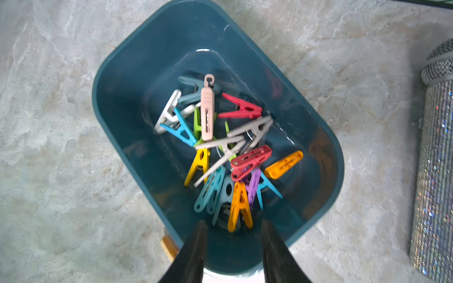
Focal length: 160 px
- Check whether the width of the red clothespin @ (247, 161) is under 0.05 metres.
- Yes.
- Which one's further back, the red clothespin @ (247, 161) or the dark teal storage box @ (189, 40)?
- Given the red clothespin @ (247, 161) and the dark teal storage box @ (189, 40), the farther one from the lens is the dark teal storage box.
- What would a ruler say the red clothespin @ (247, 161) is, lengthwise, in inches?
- Measured along its longest side, the red clothespin @ (247, 161) is about 2.1 inches.
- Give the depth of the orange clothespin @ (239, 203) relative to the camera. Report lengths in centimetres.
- The estimated depth of the orange clothespin @ (239, 203) from the camera is 17.9 centimetres.
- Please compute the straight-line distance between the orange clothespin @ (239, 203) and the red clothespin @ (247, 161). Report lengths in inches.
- The direct distance between the orange clothespin @ (239, 203) and the red clothespin @ (247, 161) works out to 1.8 inches.
